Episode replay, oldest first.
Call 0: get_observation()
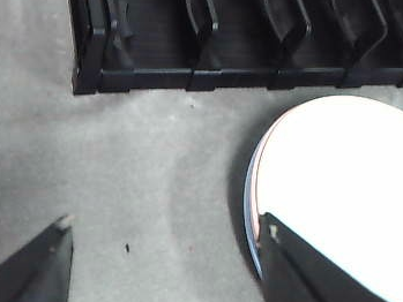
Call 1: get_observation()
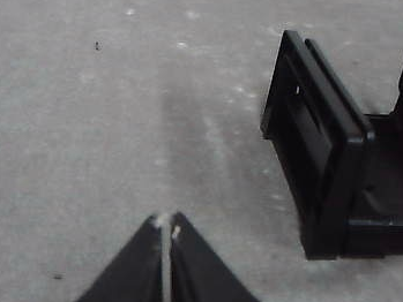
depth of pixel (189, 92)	40.7 centimeters
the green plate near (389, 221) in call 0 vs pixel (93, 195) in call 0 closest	pixel (93, 195) in call 0
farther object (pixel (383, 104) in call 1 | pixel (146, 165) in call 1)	pixel (383, 104) in call 1
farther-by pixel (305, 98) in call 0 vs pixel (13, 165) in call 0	10.9 centimeters
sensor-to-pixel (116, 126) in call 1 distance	35.9 centimeters
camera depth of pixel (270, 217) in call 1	30.8 centimeters
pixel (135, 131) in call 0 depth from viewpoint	37.8 centimeters
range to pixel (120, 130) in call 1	35.6 centimeters
